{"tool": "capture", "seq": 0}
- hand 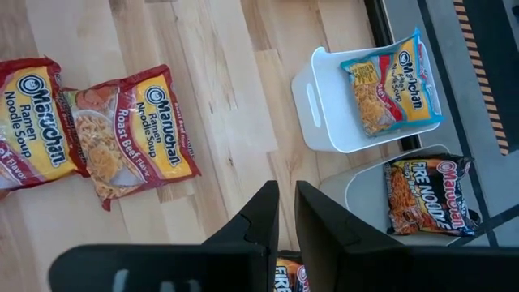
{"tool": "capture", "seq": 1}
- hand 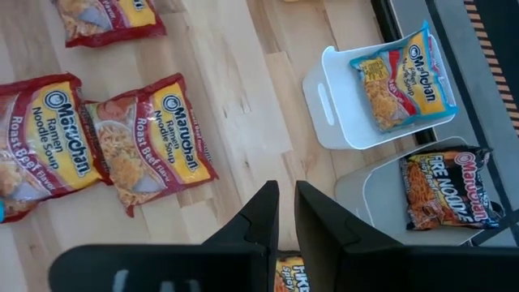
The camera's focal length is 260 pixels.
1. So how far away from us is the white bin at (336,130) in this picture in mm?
341
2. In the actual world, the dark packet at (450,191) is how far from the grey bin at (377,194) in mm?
97
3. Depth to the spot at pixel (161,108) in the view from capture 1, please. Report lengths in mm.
314
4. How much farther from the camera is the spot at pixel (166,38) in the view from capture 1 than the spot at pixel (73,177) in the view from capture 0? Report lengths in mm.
57
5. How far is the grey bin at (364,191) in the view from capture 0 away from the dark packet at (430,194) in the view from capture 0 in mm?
91
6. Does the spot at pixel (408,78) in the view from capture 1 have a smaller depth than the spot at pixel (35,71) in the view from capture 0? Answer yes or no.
no
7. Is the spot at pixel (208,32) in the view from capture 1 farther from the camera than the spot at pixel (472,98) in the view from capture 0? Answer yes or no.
no
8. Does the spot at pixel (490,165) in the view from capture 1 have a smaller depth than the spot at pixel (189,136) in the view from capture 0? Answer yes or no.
no
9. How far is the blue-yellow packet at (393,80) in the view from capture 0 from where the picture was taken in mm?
381
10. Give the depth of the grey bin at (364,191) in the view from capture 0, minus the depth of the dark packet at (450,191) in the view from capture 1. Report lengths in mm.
56
